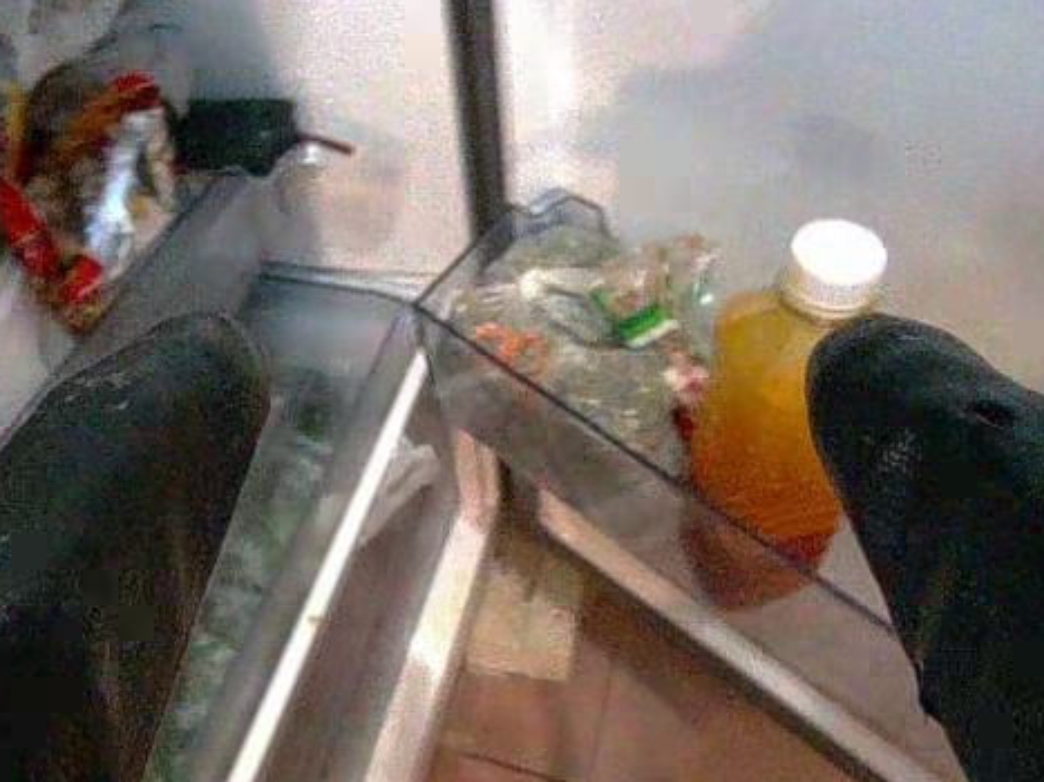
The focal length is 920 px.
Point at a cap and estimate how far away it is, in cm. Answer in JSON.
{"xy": [830, 275], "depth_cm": 26.3}
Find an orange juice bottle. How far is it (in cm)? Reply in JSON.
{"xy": [756, 470], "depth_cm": 31.4}
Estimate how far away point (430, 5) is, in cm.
43.8
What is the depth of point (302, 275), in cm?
60.9
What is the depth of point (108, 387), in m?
0.08
